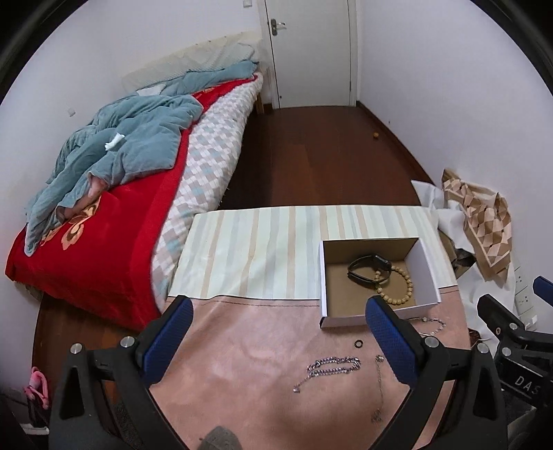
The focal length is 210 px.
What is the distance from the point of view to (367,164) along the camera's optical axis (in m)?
1.262

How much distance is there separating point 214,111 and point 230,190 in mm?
489

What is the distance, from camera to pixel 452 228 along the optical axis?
24.74 inches

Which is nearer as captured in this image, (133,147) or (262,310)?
(262,310)

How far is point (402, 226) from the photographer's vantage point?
40.2 cm

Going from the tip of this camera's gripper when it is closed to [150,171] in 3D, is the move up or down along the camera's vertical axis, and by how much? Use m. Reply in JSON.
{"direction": "up", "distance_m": 0.225}

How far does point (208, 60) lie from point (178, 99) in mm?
1253

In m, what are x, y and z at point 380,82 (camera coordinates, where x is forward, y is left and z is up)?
(1.285, -0.865, 1.286)

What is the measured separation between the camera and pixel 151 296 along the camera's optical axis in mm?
357

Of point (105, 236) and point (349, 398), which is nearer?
point (349, 398)

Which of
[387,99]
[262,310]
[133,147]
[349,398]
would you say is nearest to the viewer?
[349,398]

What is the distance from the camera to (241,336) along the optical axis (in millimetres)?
305

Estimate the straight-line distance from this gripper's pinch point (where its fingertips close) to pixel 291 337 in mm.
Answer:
210

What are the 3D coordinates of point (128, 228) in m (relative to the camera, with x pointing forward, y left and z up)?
(0.399, 0.343, 0.015)

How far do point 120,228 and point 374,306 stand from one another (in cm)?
52.6

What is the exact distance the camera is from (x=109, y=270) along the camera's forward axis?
0.350 m

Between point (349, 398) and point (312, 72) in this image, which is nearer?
point (349, 398)

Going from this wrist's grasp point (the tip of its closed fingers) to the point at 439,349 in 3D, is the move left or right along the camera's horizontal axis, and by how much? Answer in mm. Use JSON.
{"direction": "right", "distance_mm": 64}

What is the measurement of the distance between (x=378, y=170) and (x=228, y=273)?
3.984ft

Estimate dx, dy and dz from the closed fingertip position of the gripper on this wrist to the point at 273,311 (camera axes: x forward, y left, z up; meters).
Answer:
(0.198, 0.007, -0.089)

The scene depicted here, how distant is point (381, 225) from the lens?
0.409 metres

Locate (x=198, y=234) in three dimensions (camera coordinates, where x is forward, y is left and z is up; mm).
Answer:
(444, 174, 2)

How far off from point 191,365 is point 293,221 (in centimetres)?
33.5

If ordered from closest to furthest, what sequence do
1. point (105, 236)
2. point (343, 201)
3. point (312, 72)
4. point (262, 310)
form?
point (262, 310)
point (105, 236)
point (343, 201)
point (312, 72)

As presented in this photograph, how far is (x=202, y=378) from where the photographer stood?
264 mm

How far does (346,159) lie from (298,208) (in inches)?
41.56

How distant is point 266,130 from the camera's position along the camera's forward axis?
167.5 centimetres
